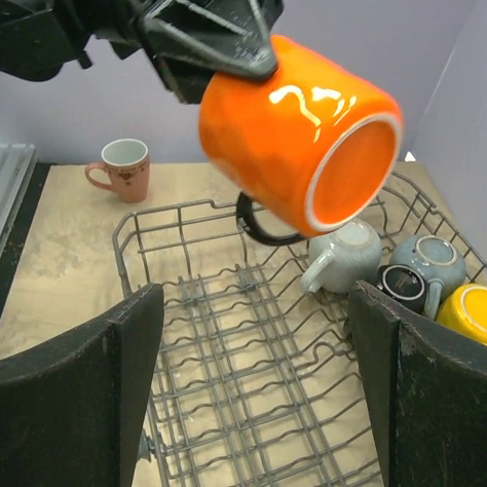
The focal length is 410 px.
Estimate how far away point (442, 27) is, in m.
0.66
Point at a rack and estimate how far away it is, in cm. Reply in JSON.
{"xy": [257, 404], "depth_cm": 46.6}
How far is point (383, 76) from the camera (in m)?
0.71
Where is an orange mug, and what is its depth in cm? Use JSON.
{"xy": [307, 138], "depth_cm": 18.5}
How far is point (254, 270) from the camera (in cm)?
59.3
